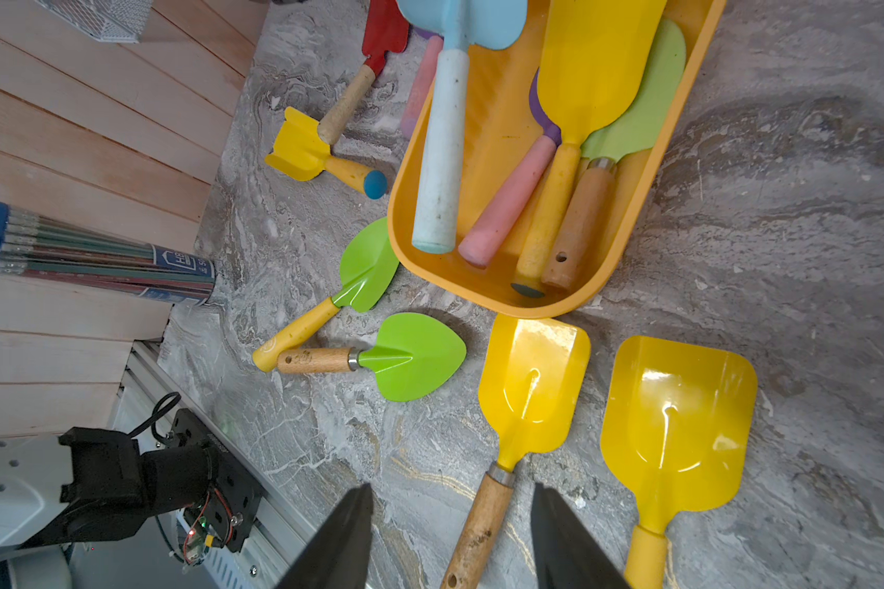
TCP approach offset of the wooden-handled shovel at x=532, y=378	13.9 centimeters
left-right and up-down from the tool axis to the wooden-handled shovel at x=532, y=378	right: 5.4 centimeters, down: 6.5 centimeters
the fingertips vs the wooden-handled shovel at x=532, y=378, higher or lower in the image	lower
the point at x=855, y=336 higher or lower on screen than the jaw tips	higher
